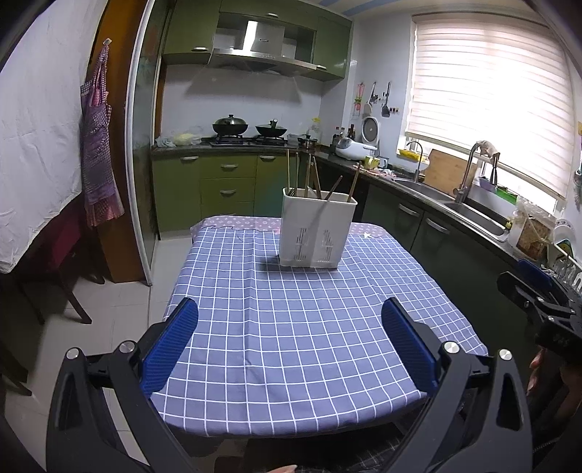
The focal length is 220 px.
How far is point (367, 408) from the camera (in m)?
0.215
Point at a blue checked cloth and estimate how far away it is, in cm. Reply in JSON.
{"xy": [287, 350], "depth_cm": 29.9}
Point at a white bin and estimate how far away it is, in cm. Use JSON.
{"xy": [314, 225], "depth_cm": 43.9}
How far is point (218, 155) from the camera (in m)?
1.645
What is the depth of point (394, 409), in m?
0.213
